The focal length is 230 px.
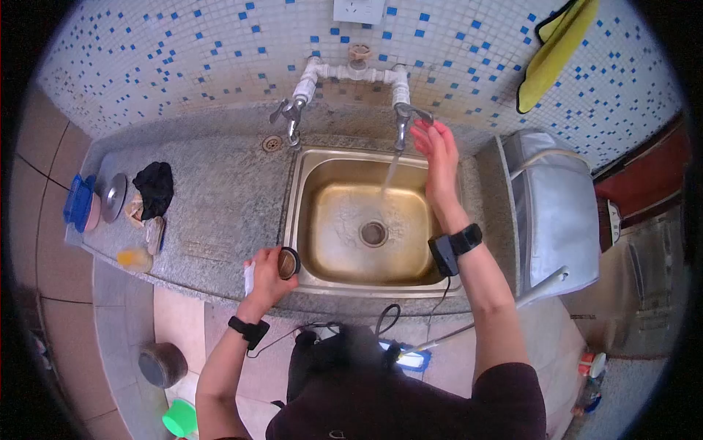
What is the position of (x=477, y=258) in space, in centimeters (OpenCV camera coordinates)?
(19.1, 6.6, 31.5)

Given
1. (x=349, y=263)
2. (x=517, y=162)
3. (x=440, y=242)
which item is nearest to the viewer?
(x=440, y=242)

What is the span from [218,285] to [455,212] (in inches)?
26.24

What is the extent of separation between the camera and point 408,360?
1.261 metres

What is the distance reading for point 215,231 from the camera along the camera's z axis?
2.045 feet

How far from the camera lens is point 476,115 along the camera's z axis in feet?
1.916

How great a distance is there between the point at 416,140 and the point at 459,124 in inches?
13.01

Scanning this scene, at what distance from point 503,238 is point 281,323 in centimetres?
136.0

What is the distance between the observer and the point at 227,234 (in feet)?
2.047

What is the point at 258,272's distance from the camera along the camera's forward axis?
0.411 m

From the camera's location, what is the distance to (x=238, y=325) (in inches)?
12.44

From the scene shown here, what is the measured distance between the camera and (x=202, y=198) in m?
0.652

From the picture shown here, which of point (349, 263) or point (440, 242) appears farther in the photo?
point (349, 263)

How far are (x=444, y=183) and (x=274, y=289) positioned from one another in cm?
35.8

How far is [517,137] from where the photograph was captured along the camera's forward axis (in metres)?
0.589

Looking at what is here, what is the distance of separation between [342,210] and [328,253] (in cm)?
17.5

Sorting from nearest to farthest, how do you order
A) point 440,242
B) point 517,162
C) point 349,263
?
point 440,242
point 517,162
point 349,263

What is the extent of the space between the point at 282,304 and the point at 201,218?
1.326ft

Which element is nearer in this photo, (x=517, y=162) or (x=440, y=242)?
(x=440, y=242)

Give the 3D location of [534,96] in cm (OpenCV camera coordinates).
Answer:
(44.2, -29.7, 36.8)

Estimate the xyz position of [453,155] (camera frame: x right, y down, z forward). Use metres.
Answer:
(0.162, -0.102, 0.341)

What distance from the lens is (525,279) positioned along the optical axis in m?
0.504

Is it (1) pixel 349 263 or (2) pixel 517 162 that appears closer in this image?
(2) pixel 517 162
